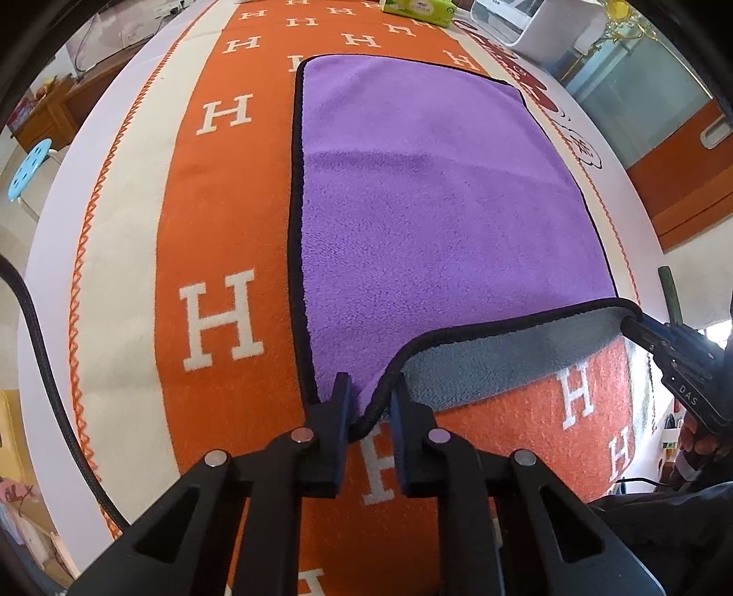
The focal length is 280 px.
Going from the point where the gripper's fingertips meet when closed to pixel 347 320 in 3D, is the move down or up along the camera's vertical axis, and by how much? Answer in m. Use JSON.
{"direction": "up", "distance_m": 0.030}

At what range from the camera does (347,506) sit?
0.399ft

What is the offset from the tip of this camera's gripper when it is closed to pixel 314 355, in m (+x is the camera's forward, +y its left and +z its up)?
(0.004, 0.024, 0.013)

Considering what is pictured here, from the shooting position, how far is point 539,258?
0.589 feet

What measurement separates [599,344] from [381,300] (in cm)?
19.0

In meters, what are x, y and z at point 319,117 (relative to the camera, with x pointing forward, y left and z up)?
(0.173, 0.034, 0.145)

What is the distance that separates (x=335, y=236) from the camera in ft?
0.493

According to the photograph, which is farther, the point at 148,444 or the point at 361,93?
the point at 361,93

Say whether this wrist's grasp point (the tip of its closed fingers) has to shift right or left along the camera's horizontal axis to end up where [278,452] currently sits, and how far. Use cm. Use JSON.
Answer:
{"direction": "left", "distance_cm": 2.4}

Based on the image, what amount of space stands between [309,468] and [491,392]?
0.119 metres

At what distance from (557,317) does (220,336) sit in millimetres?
204

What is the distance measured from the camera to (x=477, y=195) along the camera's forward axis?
181 millimetres

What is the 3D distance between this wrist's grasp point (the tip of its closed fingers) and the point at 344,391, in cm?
2.4

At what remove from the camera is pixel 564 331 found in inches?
6.46

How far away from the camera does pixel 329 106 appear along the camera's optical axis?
17.8 cm

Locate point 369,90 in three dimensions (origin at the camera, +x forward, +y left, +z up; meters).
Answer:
(0.192, -0.004, 0.194)

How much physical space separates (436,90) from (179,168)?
244 mm

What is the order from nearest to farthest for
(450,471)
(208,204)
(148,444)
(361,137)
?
1. (450,471)
2. (148,444)
3. (208,204)
4. (361,137)

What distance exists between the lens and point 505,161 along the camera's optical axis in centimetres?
20.1

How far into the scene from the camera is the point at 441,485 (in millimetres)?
65

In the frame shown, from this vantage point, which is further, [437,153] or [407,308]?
[437,153]

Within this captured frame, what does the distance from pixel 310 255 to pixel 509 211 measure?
5.95 inches

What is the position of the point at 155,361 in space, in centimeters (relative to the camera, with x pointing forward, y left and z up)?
(11.9, 11.3, -2.7)

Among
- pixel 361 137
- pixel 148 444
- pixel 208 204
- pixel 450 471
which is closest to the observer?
pixel 450 471

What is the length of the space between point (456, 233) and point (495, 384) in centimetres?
9.6

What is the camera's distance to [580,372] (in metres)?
0.170

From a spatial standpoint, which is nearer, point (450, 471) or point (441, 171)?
point (450, 471)
